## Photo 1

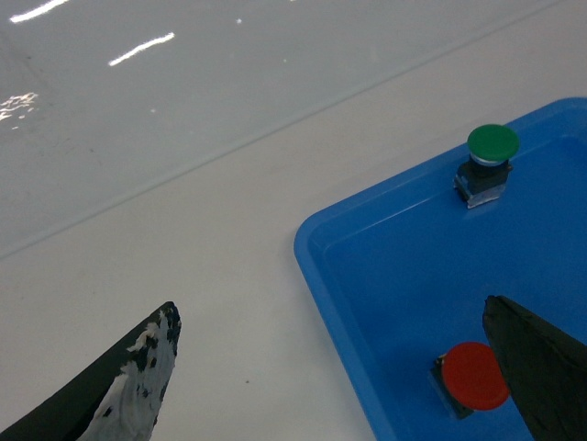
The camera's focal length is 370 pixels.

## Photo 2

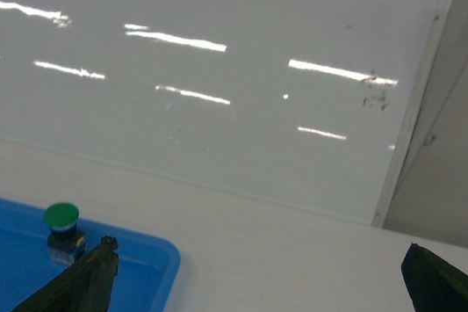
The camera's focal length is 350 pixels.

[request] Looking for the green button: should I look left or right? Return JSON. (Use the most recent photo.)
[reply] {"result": "left"}
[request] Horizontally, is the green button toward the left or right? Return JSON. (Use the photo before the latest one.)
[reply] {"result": "right"}
